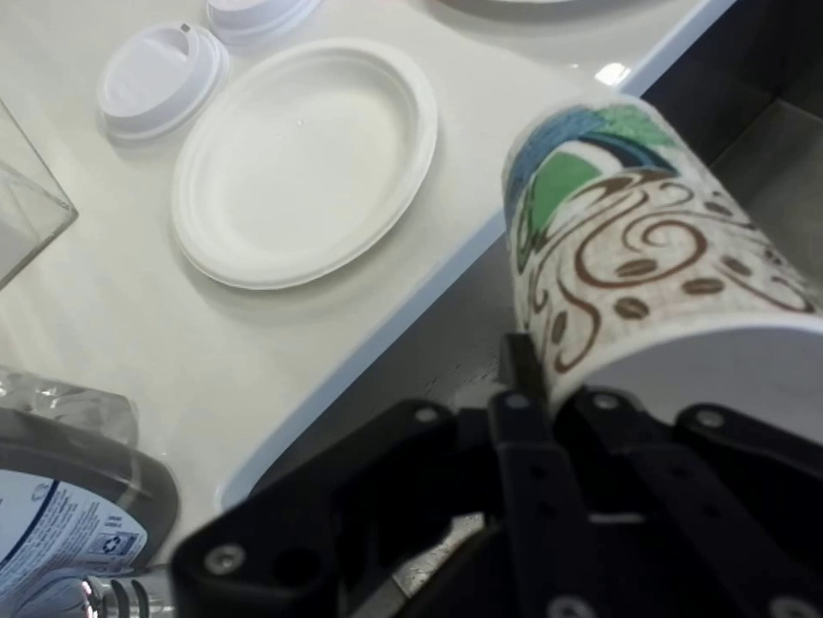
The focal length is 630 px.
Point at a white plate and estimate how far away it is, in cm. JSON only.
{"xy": [304, 160], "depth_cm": 33.4}
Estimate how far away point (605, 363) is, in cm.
12.5
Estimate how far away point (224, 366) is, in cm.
30.0
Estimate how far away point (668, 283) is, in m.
0.13
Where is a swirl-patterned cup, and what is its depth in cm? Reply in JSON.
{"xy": [666, 312], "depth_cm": 12.4}
